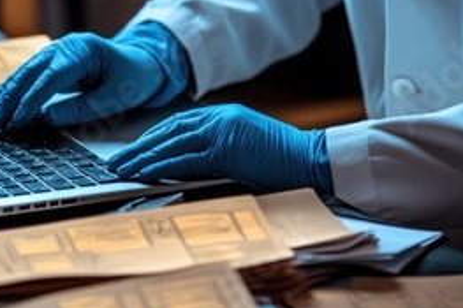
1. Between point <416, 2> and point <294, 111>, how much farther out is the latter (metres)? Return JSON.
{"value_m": 1.25}
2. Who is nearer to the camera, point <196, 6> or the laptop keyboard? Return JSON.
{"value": "laptop keyboard"}
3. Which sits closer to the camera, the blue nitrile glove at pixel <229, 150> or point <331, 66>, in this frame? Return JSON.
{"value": "blue nitrile glove at pixel <229, 150>"}
